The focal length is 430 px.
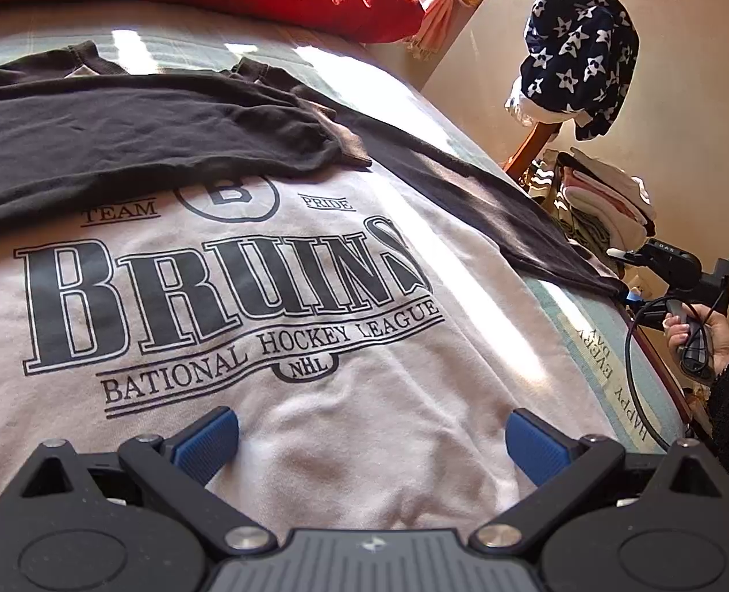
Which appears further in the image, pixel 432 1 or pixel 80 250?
pixel 432 1

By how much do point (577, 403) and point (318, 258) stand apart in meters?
0.203

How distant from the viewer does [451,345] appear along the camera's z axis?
0.225m

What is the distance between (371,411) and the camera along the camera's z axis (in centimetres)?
18.0

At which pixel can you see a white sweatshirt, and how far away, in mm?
(206,291), 175 mm

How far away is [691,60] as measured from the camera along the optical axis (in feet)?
3.151

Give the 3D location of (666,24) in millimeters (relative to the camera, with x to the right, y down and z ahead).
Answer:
(1037, -962, 981)

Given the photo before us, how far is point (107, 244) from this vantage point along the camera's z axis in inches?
6.57

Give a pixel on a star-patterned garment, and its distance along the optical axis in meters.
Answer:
(579,50), 0.756 meters

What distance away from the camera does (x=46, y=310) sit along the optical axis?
0.134m

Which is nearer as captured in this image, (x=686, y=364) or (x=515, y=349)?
(x=515, y=349)

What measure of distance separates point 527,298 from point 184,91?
30.5cm

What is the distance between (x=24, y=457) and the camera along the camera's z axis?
9.9 cm

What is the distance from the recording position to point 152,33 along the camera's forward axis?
35.9 cm

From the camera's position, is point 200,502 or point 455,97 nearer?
point 200,502

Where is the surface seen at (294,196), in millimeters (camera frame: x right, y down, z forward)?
(-42, -59, 250)

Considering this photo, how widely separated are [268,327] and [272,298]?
0.016 meters

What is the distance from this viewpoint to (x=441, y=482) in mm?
169

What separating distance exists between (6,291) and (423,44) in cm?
202.8
